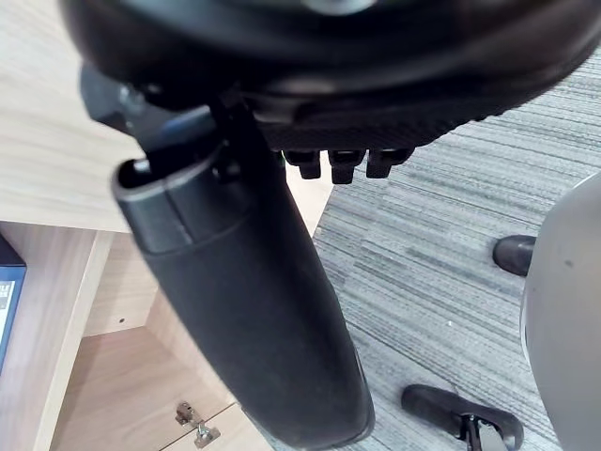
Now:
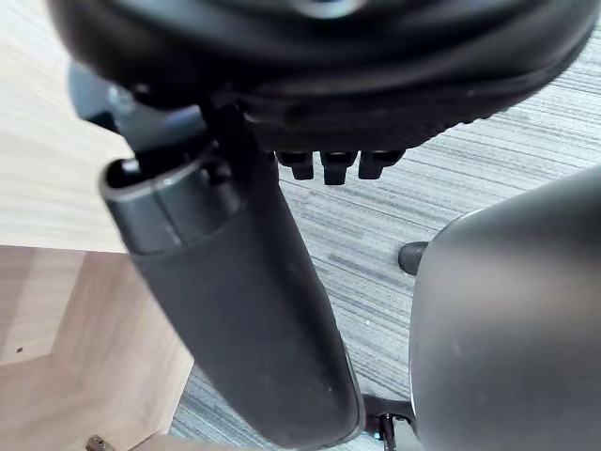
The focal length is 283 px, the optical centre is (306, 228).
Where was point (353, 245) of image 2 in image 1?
[436, 240]
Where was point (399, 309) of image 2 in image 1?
[489, 312]
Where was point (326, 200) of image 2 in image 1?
[406, 191]
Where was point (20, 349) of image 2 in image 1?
[122, 320]
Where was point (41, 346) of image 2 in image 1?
[138, 317]
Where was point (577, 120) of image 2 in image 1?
out of view
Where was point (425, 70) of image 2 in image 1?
on the gripper
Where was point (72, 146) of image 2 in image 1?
hidden
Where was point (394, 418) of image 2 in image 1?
[480, 421]
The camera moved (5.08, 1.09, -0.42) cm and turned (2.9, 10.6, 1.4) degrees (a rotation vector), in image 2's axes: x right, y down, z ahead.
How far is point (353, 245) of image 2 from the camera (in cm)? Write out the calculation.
Same point in image 1: (436, 240)
Lens distortion: small
With the camera's turn undone = (436, 240) rotated by (-2.9, -10.6, -1.4) degrees = (378, 251)
Shift in x = 378 - 353 = 25 px
Pixels from centre = 378 - 306 = 72 px
Depth = (focal length * move right - pixels from centre * move ahead) / shift = (283 * 5.08 - 72 * (-0.42)) / 25 = (1437.64 - (-30.24)) / 25 = 1467.88 / 25 = 58.7 cm
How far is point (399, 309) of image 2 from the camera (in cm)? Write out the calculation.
Same point in image 1: (489, 312)
Lens distortion: small
With the camera's turn undone = (489, 312) rotated by (-2.9, -10.6, -1.4) degrees = (426, 316)
Shift in x = 426 - 399 = 27 px
Pixels from centre = 426 - 306 = 120 px
Depth = (focal length * move right - pixels from centre * move ahead) / shift = (283 * 5.08 - 120 * (-0.42)) / 27 = (1437.64 - (-50.4)) / 27 = 1488.04 / 27 = 55.1 cm
